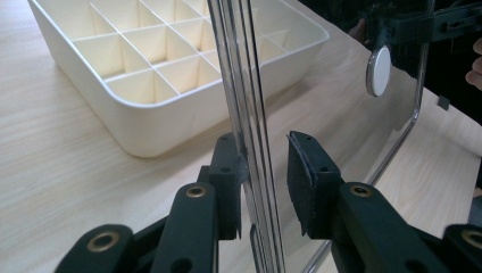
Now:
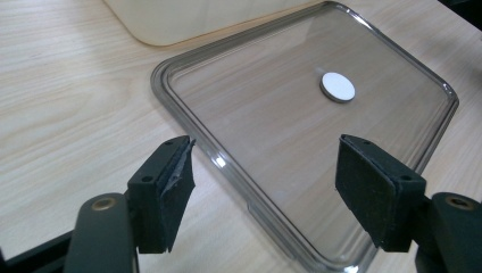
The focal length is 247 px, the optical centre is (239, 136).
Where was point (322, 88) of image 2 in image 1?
hidden
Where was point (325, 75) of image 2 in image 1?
hidden
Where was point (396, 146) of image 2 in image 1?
hidden
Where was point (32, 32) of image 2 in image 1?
[28, 158]
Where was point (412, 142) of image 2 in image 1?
hidden
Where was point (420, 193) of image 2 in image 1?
on the gripper
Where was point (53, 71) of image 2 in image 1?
[48, 199]
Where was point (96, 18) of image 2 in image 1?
[88, 133]
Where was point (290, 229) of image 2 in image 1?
out of view
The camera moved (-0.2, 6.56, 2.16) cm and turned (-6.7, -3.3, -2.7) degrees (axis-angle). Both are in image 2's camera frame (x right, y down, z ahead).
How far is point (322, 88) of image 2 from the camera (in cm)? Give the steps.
Same point in image 1: hidden, so can't triangulate
Estimated depth ≈ 23.6 cm
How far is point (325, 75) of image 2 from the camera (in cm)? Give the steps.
Same point in image 1: hidden, so can't triangulate
Estimated depth ≈ 24.3 cm
